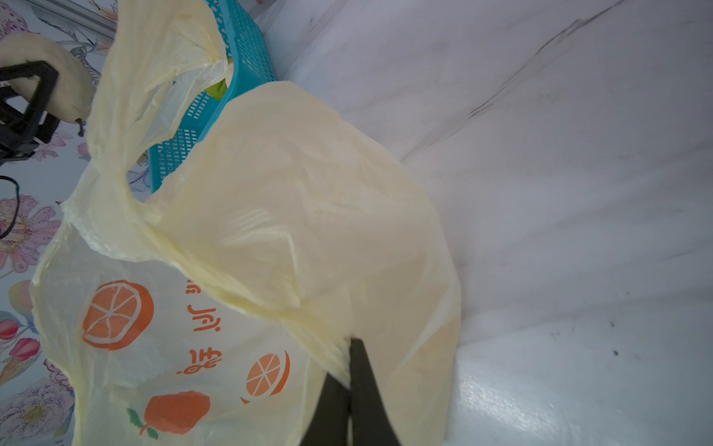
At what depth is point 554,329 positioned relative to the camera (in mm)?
191

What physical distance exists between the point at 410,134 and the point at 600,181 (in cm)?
15.7

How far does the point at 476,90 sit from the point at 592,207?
5.10 inches

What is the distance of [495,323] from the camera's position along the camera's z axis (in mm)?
214

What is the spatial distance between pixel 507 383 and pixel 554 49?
0.255 metres

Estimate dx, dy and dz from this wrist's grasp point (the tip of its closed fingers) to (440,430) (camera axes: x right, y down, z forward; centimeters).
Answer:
(8.5, 13.6, 13.5)

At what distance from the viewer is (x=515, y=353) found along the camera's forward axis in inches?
8.07

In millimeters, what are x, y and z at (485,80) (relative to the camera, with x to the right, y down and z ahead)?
(126, -114, 229)

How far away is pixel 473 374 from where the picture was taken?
22.3 centimetres

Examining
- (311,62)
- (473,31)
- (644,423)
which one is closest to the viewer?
(644,423)

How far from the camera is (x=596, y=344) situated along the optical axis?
176mm

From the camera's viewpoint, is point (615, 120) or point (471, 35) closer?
point (615, 120)

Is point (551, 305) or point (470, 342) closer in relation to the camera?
point (551, 305)

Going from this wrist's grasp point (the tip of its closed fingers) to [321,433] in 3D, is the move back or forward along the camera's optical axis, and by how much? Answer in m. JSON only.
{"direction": "back", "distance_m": 0.038}

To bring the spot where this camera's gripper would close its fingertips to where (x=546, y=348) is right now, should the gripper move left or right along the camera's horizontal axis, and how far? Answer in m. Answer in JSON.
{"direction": "right", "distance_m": 0.153}

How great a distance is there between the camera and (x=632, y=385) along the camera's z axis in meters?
0.165

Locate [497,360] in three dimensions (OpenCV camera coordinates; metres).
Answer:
(0.127, 0.116, 0.212)

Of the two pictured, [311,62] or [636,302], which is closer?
[636,302]

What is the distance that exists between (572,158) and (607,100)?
42 mm

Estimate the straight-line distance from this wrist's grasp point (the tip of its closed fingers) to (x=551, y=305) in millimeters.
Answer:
185

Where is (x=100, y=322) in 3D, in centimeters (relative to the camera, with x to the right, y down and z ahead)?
(-17.0, 7.0, 17.0)

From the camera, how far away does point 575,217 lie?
18.6 cm

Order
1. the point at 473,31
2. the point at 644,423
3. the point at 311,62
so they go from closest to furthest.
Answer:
the point at 644,423
the point at 473,31
the point at 311,62

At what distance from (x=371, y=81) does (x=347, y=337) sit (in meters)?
0.290

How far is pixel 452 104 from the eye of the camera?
0.805ft

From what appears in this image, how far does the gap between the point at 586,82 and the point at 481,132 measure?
74mm

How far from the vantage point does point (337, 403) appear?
0.214 feet
